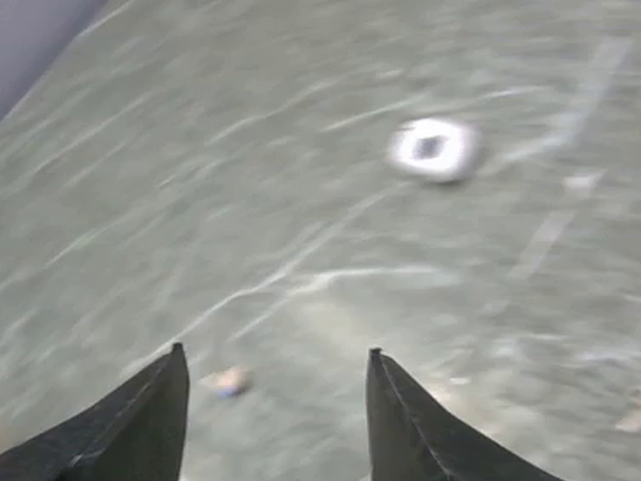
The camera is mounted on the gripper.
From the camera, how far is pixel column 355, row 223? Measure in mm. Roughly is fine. roughly 502 mm
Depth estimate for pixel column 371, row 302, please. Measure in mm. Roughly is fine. roughly 470 mm
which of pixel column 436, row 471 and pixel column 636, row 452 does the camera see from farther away pixel column 636, row 452
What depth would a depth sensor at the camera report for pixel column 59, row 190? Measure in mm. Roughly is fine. roughly 603 mm
